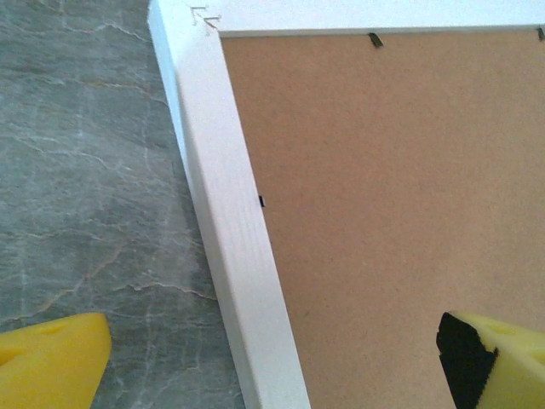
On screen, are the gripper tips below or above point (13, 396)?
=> The gripper tips appear above point (13, 396) in the photo.
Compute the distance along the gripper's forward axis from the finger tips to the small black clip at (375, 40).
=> 11.8 cm.
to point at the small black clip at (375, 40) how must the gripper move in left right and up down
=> Move the gripper 5.1 cm right and 7.4 cm up.
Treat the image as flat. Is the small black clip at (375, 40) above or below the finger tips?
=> In the image, the small black clip at (375, 40) is above the finger tips.
